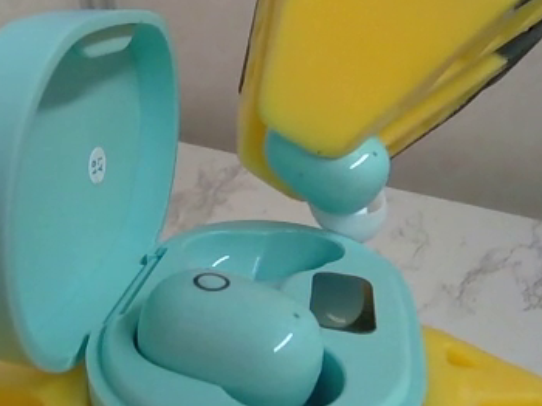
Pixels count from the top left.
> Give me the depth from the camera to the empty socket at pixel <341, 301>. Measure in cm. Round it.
about 8 cm
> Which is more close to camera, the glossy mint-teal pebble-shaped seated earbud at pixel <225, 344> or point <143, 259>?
the glossy mint-teal pebble-shaped seated earbud at pixel <225, 344>
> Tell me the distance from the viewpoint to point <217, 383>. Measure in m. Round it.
about 0.06 m
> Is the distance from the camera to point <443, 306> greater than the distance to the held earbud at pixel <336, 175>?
yes
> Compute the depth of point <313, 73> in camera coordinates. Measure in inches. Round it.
about 3 in
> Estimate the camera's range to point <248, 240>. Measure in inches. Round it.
about 4 in
